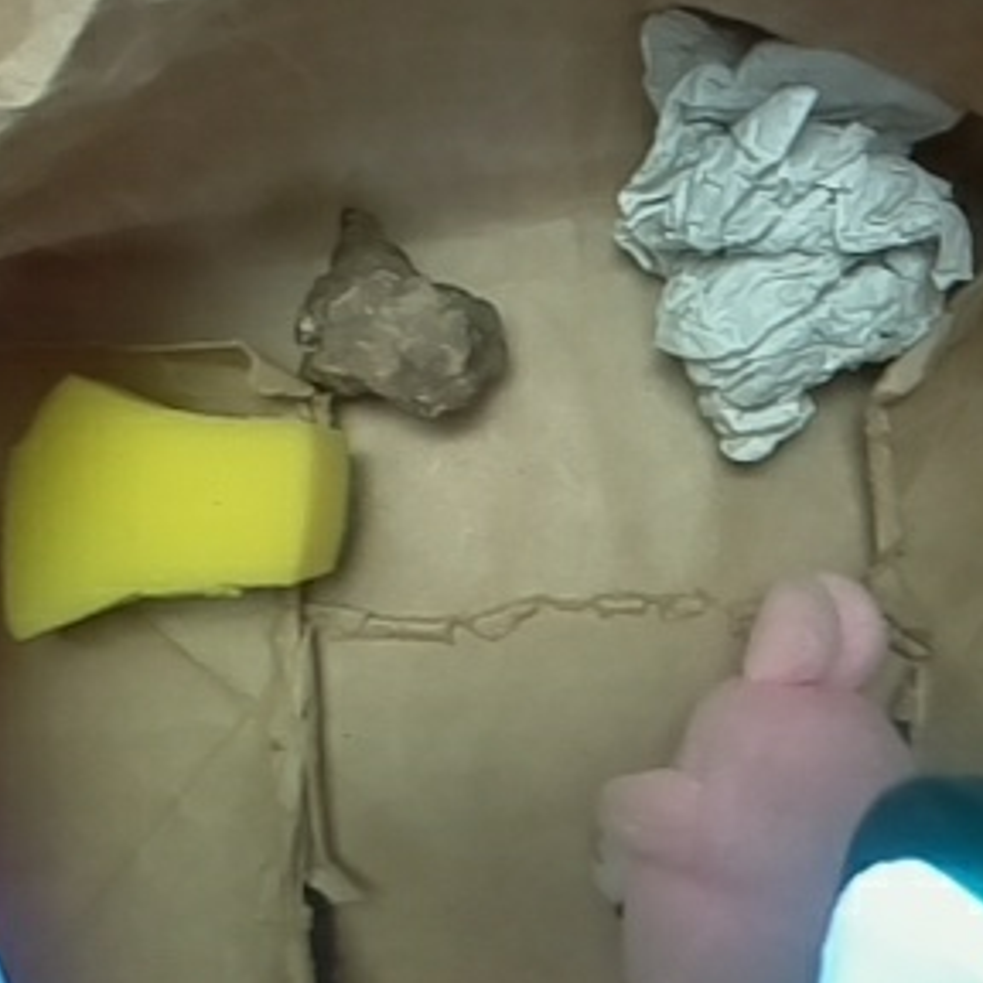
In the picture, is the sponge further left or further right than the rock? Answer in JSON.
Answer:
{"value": "left"}
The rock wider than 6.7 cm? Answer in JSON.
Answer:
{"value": false}
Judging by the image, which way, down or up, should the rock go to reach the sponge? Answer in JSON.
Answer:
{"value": "down"}
